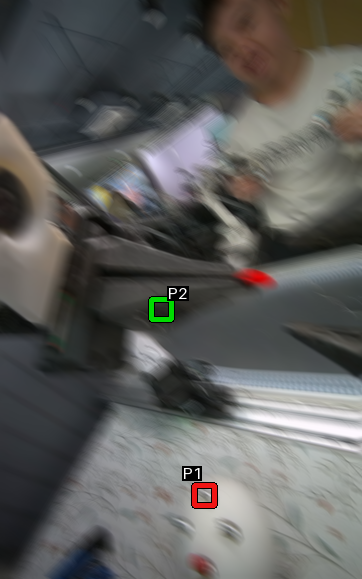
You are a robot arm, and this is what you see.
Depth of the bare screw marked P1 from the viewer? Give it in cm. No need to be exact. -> About 26 centimeters.
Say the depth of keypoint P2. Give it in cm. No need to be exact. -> About 14 centimeters.
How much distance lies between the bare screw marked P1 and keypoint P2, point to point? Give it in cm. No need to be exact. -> About 28 centimeters.
